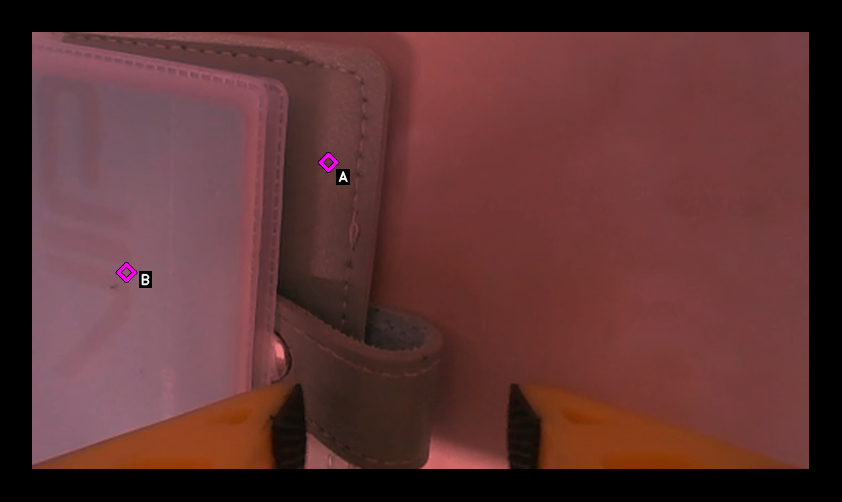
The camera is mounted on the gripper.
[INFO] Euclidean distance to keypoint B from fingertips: 5 cm
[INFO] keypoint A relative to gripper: left: 1 cm, up: 3 cm and forward: 2 cm
